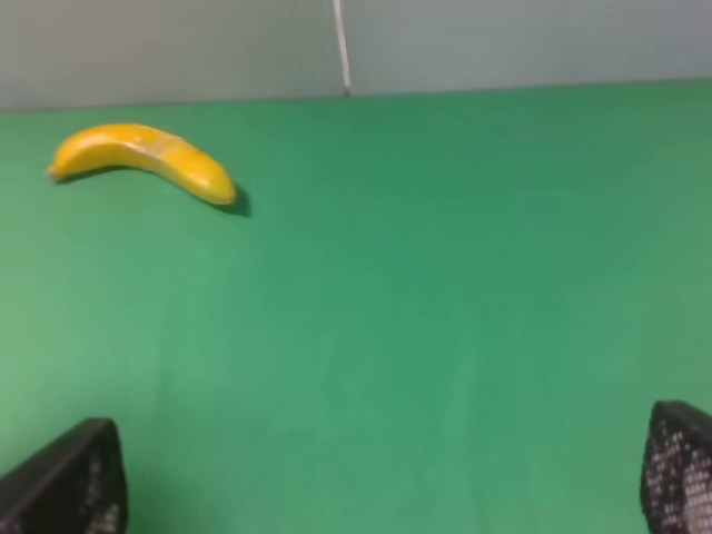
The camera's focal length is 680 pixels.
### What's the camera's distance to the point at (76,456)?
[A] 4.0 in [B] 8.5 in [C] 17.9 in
[A] 4.0 in

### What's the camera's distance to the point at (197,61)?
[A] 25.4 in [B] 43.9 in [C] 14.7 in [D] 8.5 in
[A] 25.4 in

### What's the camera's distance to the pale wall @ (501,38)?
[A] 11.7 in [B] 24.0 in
[B] 24.0 in

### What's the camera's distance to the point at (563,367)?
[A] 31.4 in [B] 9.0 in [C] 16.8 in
[C] 16.8 in

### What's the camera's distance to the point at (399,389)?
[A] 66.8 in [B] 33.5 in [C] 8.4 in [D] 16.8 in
[D] 16.8 in

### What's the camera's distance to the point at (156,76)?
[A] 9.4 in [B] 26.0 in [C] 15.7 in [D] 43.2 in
[B] 26.0 in

